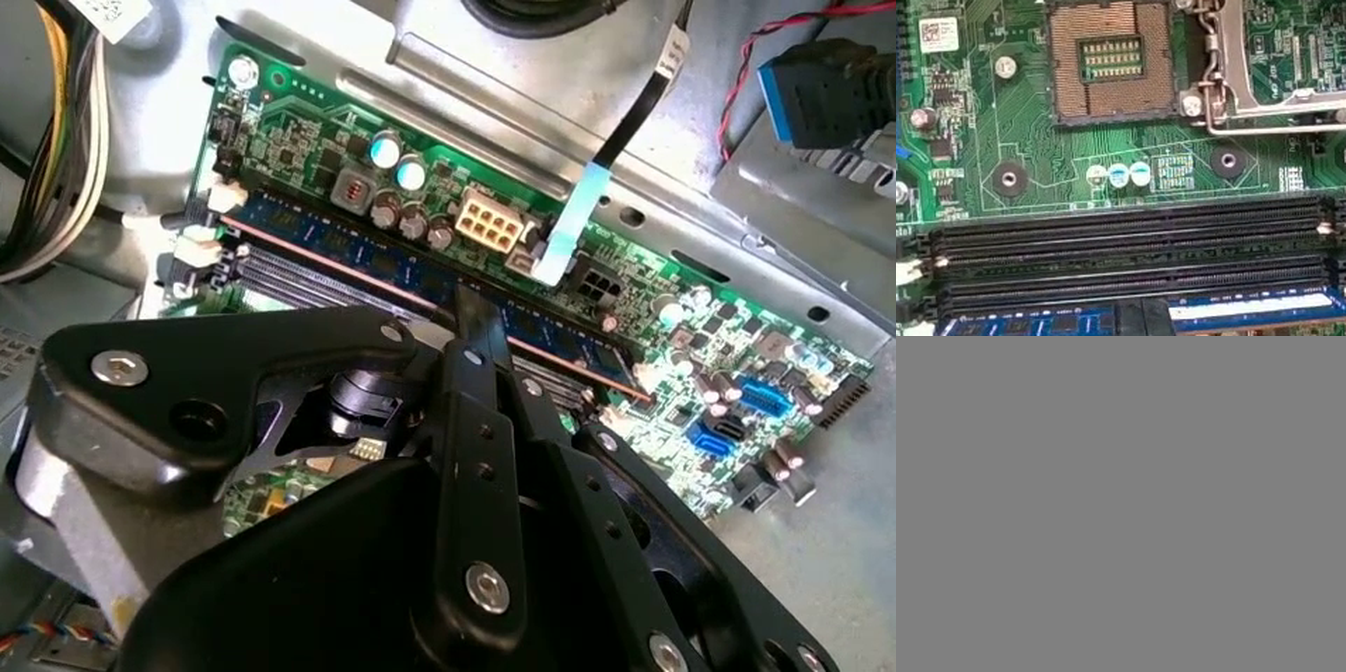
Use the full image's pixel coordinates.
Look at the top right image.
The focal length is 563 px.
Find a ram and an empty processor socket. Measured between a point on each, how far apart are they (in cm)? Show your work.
Ram: at (1028, 327), depth ≈ 17.5 cm
Empty processor socket: at (1107, 58), depth ≈ 18.8 cm
Gap across the image ≈ 9.0 cm
Depth gap = 18.8 − 17.5 = 1.3 cm
Straight-line distance = √(gap across the image² + depth gap²) = √(9.0² + 1.3²) = 9.1 cm
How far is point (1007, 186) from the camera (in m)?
0.191
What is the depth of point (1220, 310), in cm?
17.3
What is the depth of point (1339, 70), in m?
0.188
